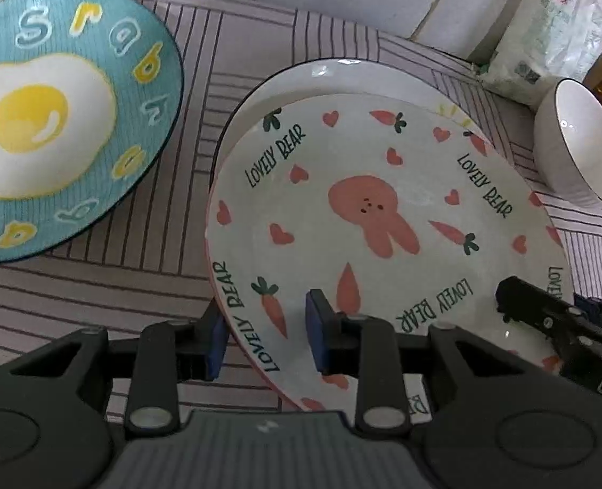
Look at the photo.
Input: Can you tell how far point (170, 472) is from the camera?
Output: 5.0 cm
Input: depth from camera for point (46, 56)
Output: 17.9 cm
Input: Quick one: depth of point (37, 188)?
Output: 16.4 cm
Input: Of the two, point (560, 319) and point (571, 158), which is closest to the camera?
Output: Point (560, 319)
Input: What is the distance between the camera and point (432, 198)?
Output: 20.7 cm
Input: is point (151, 185) further away than 11 cm from cam
(yes/no)
Output: Yes
Input: how far is it point (571, 158) to point (170, 472)
Output: 31.0 cm
